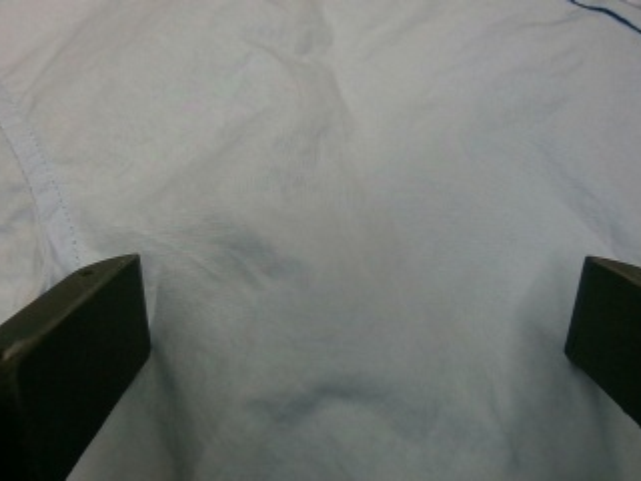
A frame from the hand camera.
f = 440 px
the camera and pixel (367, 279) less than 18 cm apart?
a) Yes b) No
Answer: a
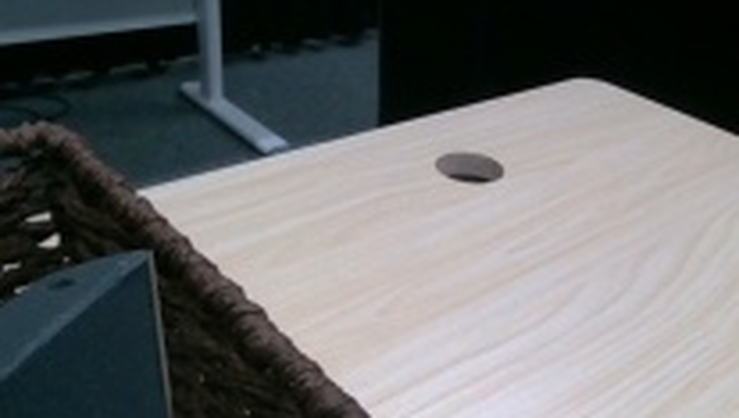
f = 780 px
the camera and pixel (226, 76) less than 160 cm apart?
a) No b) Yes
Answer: a
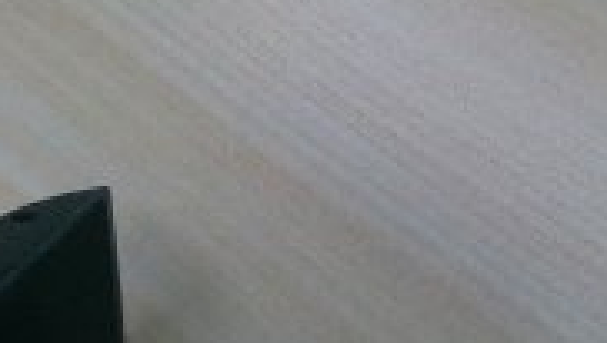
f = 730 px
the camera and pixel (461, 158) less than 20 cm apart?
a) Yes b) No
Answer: a
